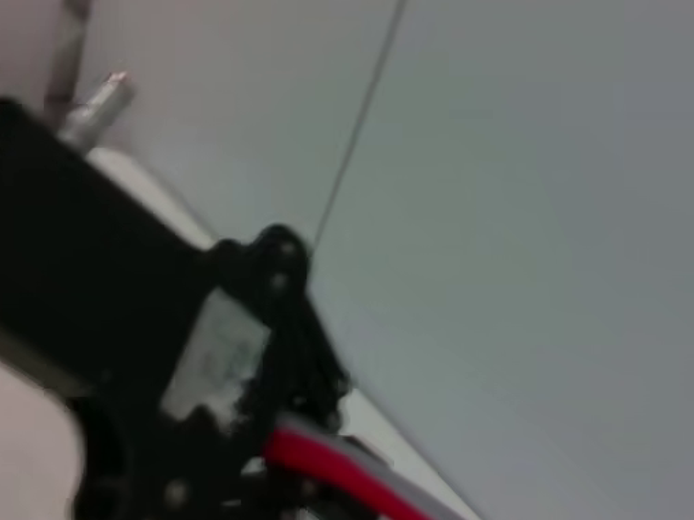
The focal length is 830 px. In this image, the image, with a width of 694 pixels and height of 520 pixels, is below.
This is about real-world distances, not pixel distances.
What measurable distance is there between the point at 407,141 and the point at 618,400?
0.679 ft

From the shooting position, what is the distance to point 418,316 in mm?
563

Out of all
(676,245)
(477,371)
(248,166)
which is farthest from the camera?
(248,166)

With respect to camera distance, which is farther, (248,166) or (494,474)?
(248,166)

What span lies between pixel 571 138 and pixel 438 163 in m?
0.099

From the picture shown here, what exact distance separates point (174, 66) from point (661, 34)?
46.1 centimetres

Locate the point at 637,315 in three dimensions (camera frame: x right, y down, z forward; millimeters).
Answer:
(154, 29, 442)

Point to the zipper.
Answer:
(336,468)

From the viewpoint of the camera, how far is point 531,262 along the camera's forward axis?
1.595ft

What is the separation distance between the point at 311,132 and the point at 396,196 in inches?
3.80

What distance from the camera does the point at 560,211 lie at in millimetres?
465

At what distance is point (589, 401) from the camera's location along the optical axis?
0.474m

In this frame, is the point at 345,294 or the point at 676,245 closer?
the point at 676,245

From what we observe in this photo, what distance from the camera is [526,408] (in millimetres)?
509

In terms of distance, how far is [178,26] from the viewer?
2.384 ft

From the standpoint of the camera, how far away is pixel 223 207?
2.354 feet

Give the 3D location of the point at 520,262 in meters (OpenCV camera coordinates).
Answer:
(0.103, 0.001, 0.491)

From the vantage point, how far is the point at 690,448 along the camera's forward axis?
0.432 metres
